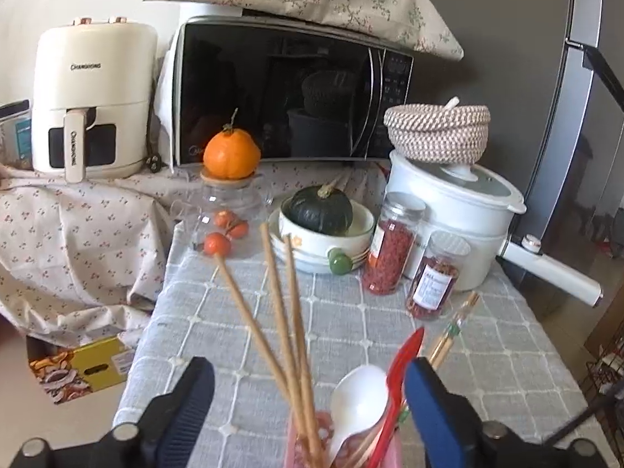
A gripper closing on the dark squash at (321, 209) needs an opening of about 9.6cm.
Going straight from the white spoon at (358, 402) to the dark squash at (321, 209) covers 33.8cm.
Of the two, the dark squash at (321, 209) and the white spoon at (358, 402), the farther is the dark squash.
